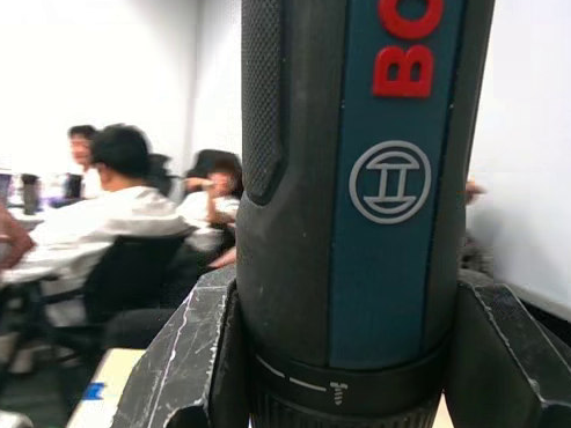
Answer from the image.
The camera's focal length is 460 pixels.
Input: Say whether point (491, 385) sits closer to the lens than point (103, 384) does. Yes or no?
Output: Yes
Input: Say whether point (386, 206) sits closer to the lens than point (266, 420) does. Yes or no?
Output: Yes
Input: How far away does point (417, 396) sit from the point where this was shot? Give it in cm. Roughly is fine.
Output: 7 cm, roughly.
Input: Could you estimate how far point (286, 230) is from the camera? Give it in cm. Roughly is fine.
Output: 6 cm.
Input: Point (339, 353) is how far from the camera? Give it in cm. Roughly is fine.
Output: 7 cm from the camera.
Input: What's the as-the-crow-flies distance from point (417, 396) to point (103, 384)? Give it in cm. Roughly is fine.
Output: ~60 cm
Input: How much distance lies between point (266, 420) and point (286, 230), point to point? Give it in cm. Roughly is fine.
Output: Roughly 4 cm.
